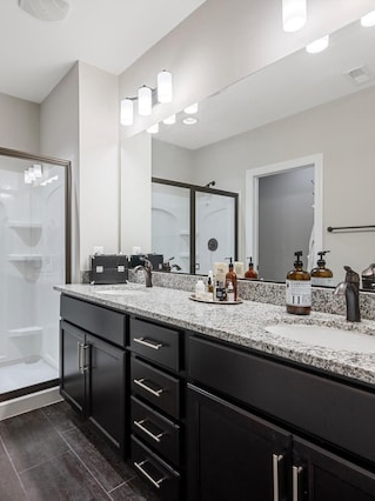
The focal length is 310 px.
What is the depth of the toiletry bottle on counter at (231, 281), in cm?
152.7
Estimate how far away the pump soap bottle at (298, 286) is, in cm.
123.1
